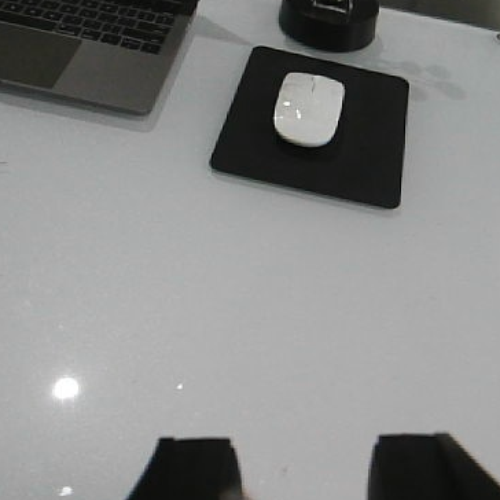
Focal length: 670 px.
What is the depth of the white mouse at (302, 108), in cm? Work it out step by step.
Physical size ≈ 5.8 cm
Endpoints: (276, 102), (338, 117)
Apparent size = √((338 - 276)² + (117 - 102)²) = 64 px
Distance from the camera = focal length · physical size / apparent size = 670 · 5.8 / 64 = 60.7 cm
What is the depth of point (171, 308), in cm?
46.5
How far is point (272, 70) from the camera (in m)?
0.673
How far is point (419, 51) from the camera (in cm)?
74.6
